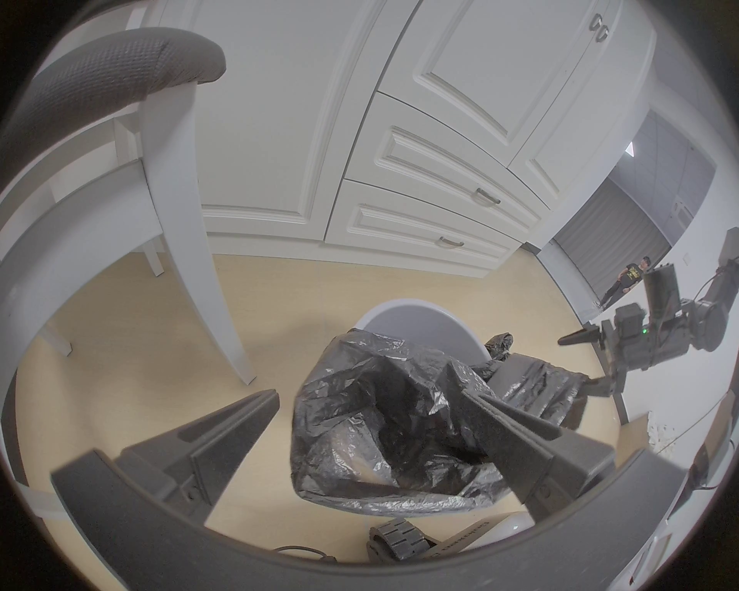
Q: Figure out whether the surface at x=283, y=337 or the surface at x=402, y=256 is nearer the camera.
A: the surface at x=283, y=337
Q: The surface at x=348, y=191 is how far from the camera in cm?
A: 40.9 centimeters
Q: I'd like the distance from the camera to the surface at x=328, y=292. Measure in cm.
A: 53.0 centimeters
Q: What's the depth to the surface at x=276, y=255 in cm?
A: 52.2 centimeters
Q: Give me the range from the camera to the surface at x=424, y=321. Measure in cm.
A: 28.7 centimeters
